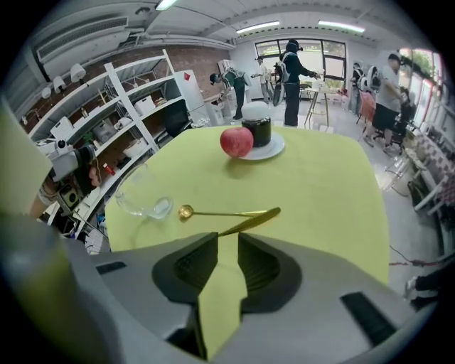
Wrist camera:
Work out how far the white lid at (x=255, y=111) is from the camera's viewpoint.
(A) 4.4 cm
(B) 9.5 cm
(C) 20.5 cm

C

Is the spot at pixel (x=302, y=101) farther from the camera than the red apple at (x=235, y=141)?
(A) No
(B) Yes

B

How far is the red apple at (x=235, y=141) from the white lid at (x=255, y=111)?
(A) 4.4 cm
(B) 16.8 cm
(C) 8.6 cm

C

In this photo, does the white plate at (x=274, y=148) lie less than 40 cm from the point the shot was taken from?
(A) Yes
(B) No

A

